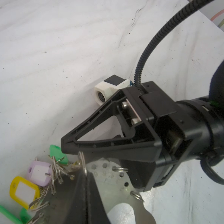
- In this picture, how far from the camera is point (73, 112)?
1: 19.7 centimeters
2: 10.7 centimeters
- 1
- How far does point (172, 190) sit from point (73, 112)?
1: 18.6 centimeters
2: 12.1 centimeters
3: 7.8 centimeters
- 1
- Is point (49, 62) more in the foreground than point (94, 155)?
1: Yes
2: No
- 2
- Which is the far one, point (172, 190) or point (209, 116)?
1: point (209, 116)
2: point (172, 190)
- 2
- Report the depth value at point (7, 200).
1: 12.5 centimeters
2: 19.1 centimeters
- 1
